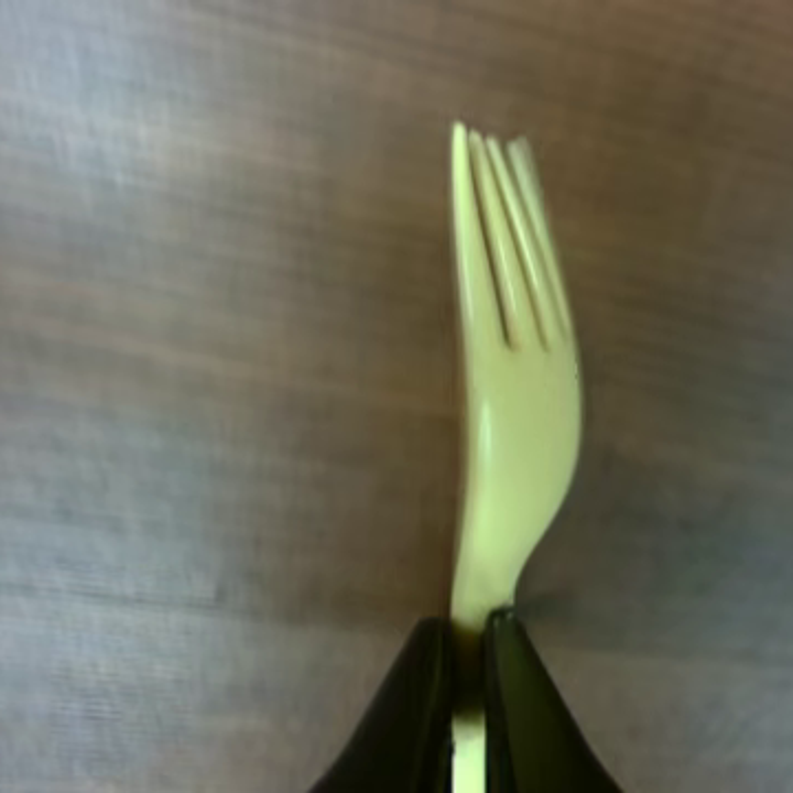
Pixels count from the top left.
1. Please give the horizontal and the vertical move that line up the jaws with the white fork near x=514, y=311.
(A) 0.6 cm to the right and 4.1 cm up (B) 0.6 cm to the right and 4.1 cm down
(A) 0.6 cm to the right and 4.1 cm up
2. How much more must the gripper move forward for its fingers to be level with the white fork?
1.8 cm
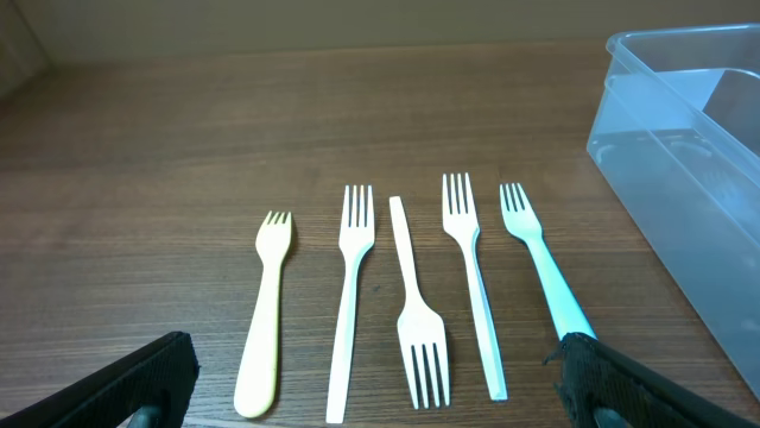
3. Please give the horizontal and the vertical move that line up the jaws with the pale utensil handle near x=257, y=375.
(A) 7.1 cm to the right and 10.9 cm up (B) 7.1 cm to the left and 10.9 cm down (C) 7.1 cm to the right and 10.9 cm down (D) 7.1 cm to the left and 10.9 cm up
(B) 7.1 cm to the left and 10.9 cm down
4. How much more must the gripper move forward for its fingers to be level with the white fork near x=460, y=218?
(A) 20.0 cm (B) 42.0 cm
(A) 20.0 cm
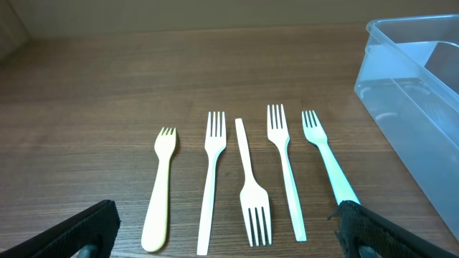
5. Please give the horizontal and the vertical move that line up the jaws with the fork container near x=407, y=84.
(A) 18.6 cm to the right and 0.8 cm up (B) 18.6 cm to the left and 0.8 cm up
(A) 18.6 cm to the right and 0.8 cm up
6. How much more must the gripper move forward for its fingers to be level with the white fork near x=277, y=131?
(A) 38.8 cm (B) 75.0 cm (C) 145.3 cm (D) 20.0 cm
(D) 20.0 cm
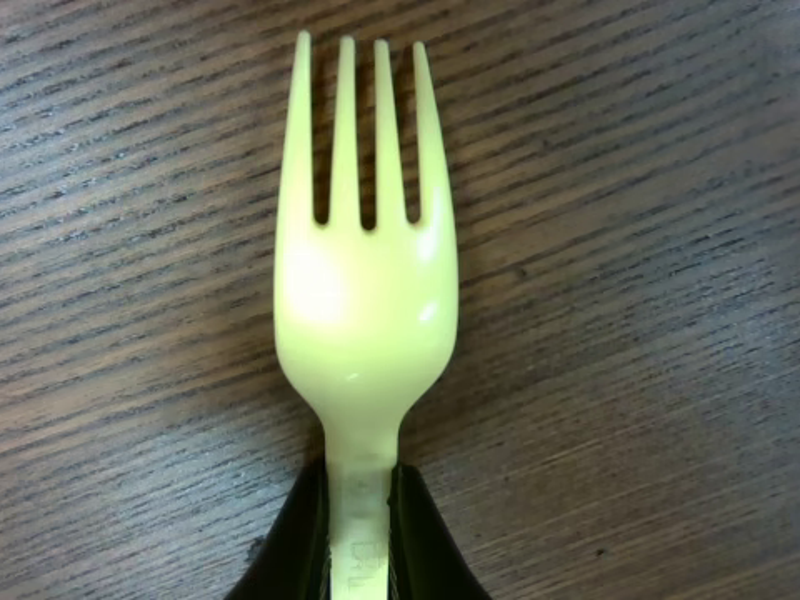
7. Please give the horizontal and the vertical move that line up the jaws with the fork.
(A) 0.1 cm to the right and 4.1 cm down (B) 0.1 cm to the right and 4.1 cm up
(B) 0.1 cm to the right and 4.1 cm up
